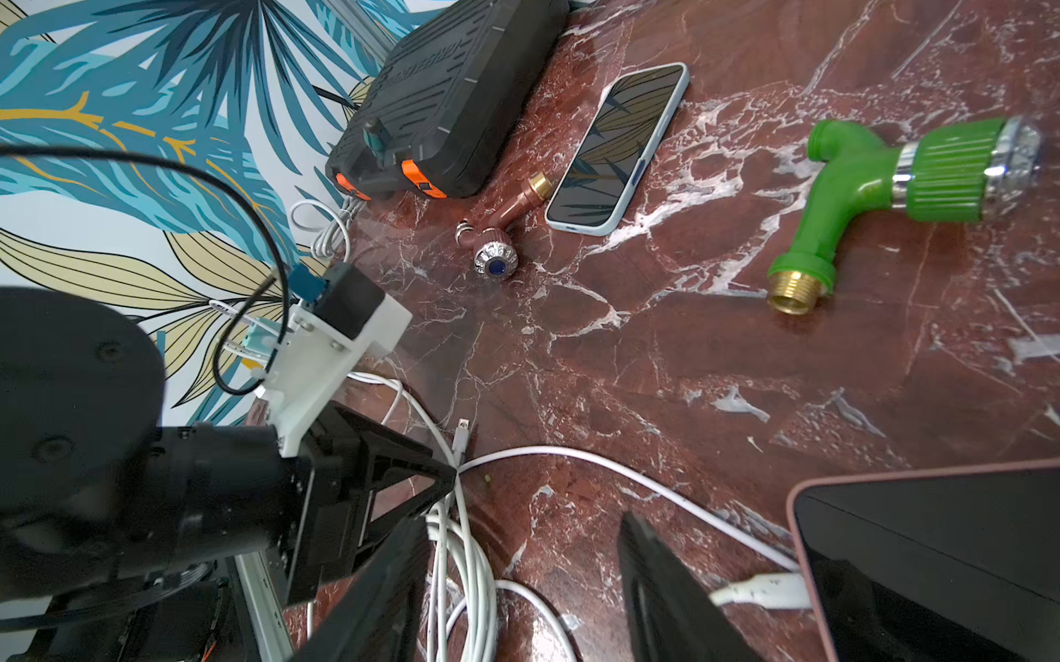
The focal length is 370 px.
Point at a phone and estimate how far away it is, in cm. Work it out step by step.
Pixel: (642, 97)
Opposite edges: (574, 232), (658, 66)
Apparent size = sqrt((658 - 574)^2 + (232 - 66)^2) = 186 px
Physical size ≈ 15.4 cm
Distance = focal length * physical size / apparent size = 370 * 15.4 / 186 = 30.6 cm
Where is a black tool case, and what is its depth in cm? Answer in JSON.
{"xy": [450, 86], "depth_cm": 40.8}
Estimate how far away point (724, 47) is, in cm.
29.7
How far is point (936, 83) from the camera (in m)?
0.20
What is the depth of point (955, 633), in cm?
12.5
